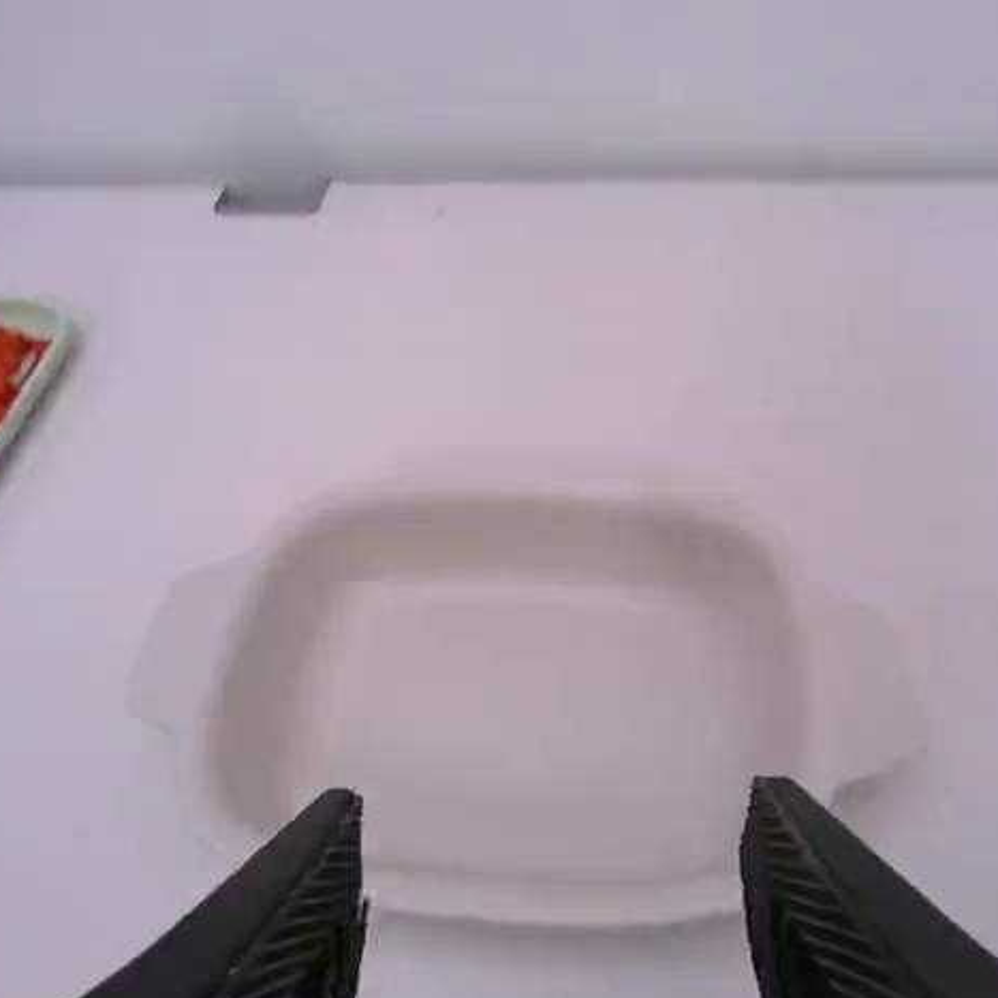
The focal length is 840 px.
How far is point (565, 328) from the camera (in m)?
0.413
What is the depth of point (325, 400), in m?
0.392
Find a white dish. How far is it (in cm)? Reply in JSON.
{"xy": [509, 524], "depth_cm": 31.1}
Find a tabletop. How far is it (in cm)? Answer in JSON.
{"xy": [979, 321], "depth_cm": 40.1}
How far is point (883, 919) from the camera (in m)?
0.063
